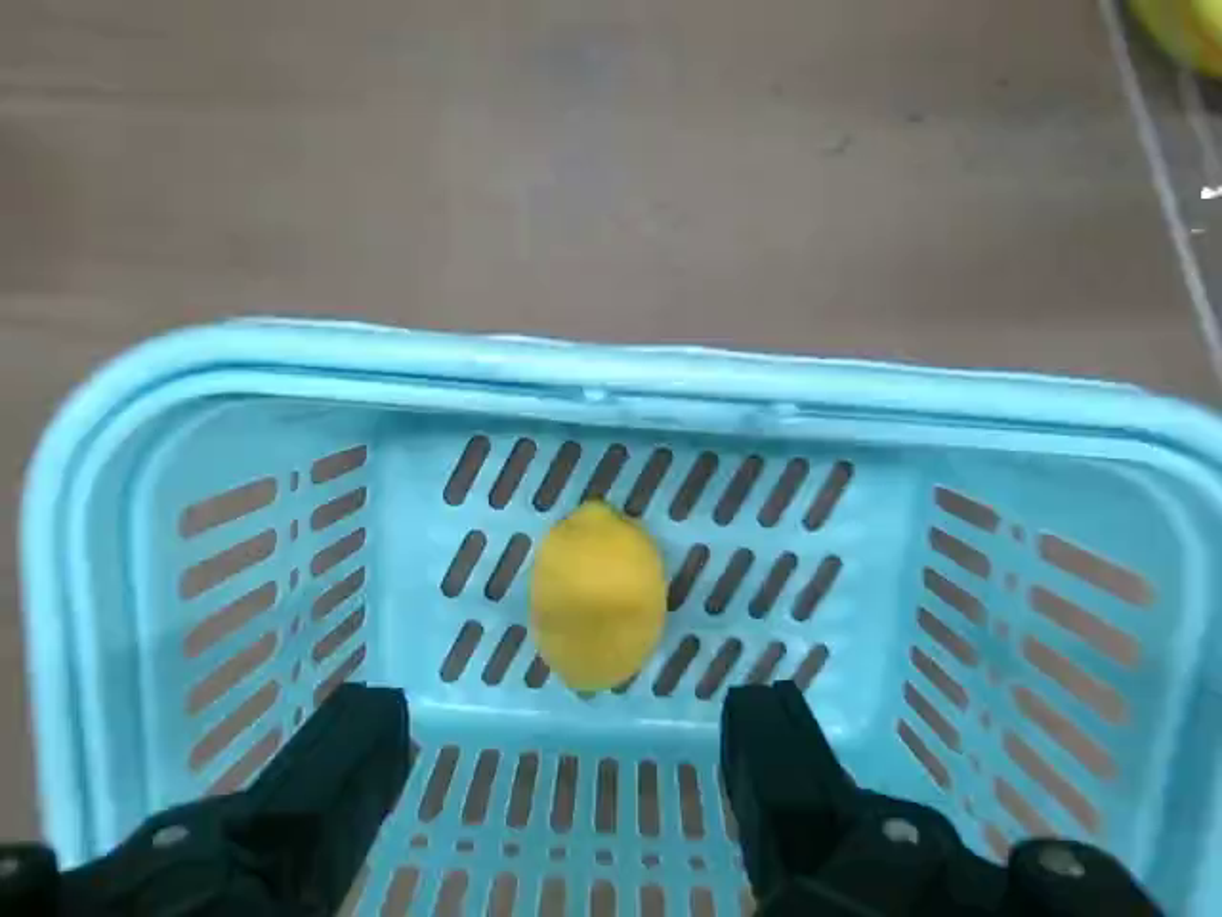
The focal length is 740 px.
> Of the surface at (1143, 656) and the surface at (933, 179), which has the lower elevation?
The surface at (933, 179).
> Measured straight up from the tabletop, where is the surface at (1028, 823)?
117 millimetres.
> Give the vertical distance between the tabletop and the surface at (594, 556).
54 millimetres.
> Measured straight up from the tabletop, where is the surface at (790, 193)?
0 millimetres.
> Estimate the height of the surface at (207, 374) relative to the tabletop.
179 millimetres.
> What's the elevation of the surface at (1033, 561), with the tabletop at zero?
95 millimetres.
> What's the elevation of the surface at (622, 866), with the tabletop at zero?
89 millimetres.
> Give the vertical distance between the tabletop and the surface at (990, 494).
65 millimetres.
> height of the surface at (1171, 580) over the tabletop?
155 millimetres.
